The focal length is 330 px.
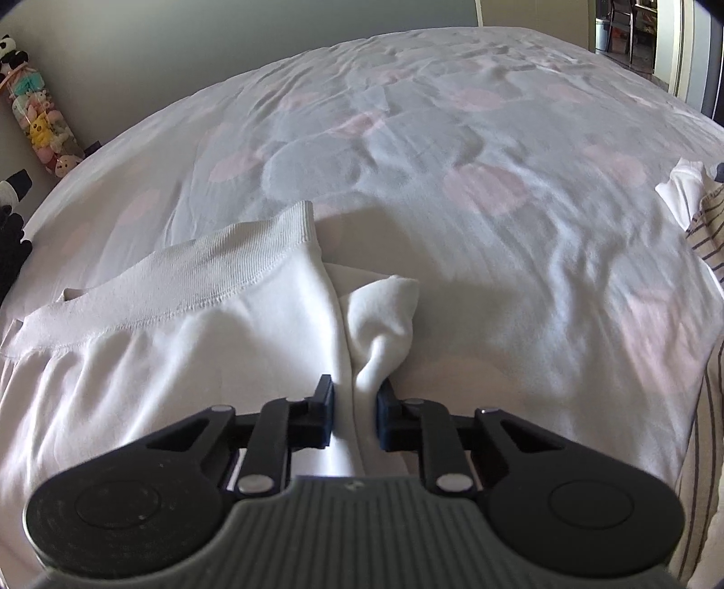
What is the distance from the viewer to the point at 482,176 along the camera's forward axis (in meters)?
0.25

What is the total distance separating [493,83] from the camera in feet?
1.19

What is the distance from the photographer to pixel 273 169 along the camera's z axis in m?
0.33

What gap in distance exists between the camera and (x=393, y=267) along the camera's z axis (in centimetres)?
21.2

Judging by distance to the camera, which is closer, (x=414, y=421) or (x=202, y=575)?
(x=202, y=575)

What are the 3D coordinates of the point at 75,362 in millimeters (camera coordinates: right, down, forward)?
(-249, 52, 220)

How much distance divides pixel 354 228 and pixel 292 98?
1.228 ft

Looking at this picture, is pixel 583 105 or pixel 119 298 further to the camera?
pixel 583 105

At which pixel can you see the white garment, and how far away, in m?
(181, 354), 0.188 m

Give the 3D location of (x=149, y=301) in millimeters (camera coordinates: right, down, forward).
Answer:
(-158, -2, 225)

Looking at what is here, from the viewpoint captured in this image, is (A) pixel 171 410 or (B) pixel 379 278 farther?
(B) pixel 379 278

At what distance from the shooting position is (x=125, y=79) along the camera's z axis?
1.18 metres

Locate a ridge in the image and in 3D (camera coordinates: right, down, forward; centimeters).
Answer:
(385, 317), at (1.3, 0.6, 14.6)

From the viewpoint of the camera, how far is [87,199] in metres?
0.48

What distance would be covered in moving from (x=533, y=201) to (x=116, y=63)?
203.8cm

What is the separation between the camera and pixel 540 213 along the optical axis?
21.3 centimetres

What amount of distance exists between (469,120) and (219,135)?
0.36 meters

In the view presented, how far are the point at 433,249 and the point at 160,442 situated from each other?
188 mm

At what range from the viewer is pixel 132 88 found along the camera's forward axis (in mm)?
1237
